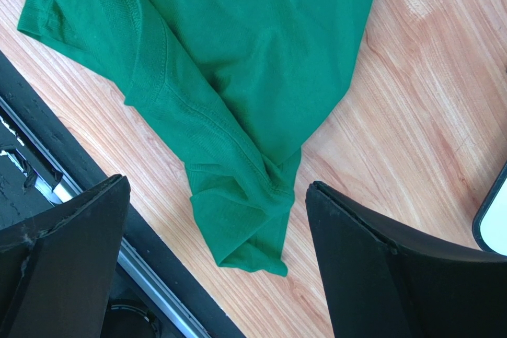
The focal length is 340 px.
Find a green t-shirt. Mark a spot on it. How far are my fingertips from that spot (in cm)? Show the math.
Where the fingertips would meet: pixel (217, 187), depth ≈ 14.9 cm
Green t-shirt: pixel (221, 39), depth ≈ 24.7 cm
Ahead = object depth - fingertip depth = 24.7 - 14.9 = 9.8 cm
Right of the fingertips ≈ 0.3 cm
Down from the fingertips ≈ -9.8 cm
Total distance = √(ahead² + right² + down²) = √(9.8² + 0.3² + (-9.8)²) = 13.9 cm
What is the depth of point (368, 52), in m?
0.275
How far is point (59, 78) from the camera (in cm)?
28.6
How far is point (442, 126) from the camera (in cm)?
28.8
